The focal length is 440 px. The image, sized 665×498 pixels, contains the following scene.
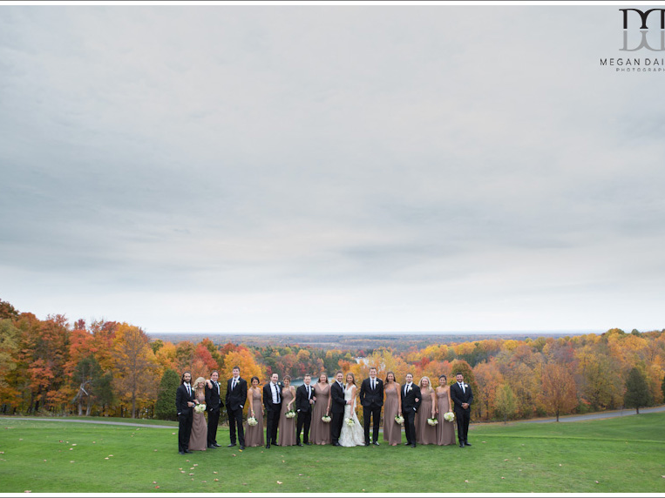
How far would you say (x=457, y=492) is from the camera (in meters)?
8.83

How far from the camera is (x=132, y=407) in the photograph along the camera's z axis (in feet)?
127

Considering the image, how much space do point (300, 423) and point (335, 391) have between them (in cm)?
139

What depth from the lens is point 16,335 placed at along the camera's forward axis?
38.2 meters

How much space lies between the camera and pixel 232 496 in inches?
327

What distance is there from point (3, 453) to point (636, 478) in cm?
1541

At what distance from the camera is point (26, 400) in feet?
135

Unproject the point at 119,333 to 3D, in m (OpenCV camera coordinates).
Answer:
(-20.56, 8.14, 42.60)

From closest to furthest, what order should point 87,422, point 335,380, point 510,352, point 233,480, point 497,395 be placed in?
point 233,480 < point 335,380 < point 87,422 < point 497,395 < point 510,352

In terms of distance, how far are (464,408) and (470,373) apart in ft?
114

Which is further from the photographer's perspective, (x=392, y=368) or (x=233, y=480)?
(x=392, y=368)

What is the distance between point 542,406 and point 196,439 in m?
51.2

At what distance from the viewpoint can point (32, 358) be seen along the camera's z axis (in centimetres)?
3907

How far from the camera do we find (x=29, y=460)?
10.8m

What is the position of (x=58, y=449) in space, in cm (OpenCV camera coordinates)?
(-751, 552, 1207)

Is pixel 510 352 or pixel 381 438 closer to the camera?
pixel 381 438

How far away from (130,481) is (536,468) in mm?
9184

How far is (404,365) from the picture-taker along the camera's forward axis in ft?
193

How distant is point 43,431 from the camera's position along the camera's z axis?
15.6 meters

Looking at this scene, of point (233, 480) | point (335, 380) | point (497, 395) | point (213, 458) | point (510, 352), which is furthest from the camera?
point (510, 352)

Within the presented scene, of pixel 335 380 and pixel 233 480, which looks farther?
pixel 335 380

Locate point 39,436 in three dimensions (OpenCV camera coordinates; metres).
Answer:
(-9.41, 6.04, 14.12)

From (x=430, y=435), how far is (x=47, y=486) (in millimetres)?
9808
